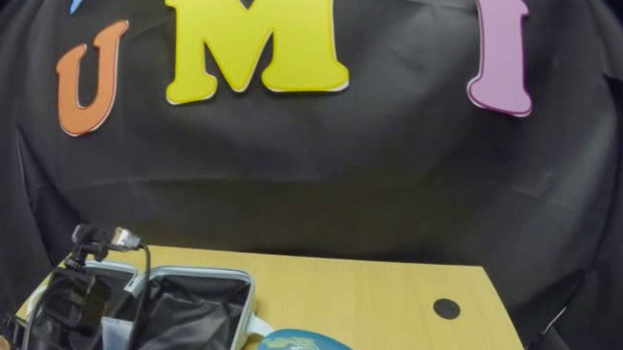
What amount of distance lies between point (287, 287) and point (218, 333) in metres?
0.19

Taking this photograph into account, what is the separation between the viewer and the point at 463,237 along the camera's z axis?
0.70 metres

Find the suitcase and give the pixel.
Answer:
[243, 284]

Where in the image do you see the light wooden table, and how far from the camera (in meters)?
[385,324], 0.498 meters

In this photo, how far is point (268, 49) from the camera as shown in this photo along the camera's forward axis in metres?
0.62

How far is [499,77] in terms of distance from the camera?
0.58 metres

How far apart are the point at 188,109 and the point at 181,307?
452 millimetres

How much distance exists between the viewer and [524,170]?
64.1 centimetres

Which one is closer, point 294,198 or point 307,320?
point 307,320

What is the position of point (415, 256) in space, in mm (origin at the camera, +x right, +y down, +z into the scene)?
(245, 203, 722)

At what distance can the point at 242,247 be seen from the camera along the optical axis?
29.10 inches

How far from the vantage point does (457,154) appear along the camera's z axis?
0.65m

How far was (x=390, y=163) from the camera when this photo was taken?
0.67 meters

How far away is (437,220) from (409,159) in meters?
0.17

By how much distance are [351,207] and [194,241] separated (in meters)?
0.38

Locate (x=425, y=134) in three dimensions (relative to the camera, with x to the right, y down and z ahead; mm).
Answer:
(226, -104, 644)

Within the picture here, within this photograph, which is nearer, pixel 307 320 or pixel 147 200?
pixel 307 320

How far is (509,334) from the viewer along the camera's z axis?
0.45 metres

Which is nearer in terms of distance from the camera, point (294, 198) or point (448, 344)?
point (448, 344)
